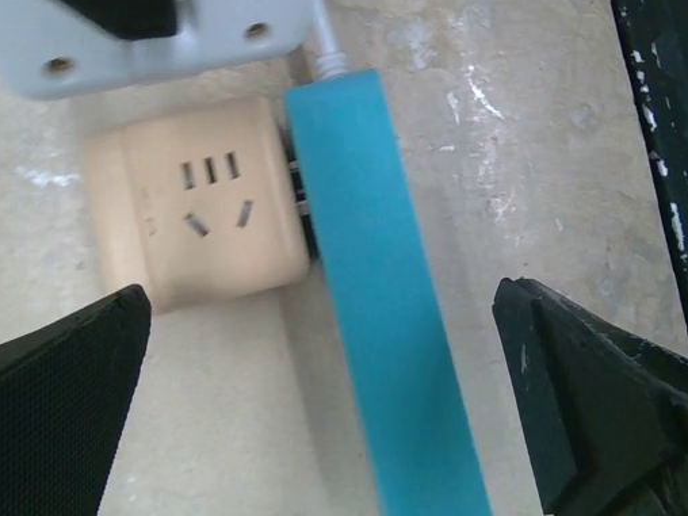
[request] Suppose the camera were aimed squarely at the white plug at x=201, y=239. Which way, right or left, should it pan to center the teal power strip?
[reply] right
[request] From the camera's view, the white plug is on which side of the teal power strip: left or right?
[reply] left
